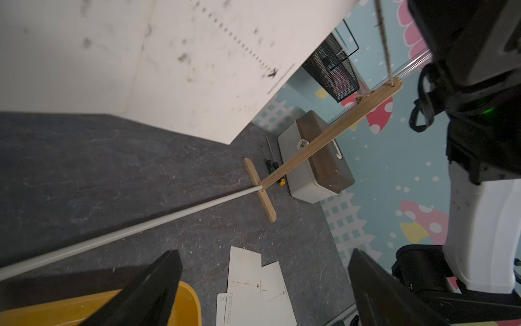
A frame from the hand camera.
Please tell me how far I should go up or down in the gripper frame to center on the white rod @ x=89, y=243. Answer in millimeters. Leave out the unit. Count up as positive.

-146

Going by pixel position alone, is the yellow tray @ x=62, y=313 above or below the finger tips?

below

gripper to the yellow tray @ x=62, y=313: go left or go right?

left

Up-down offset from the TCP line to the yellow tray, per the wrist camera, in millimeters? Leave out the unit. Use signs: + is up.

-148

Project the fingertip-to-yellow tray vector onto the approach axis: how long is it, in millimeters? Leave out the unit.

46

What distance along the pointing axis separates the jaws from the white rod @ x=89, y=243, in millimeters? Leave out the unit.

131

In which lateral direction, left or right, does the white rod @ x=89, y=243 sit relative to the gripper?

left

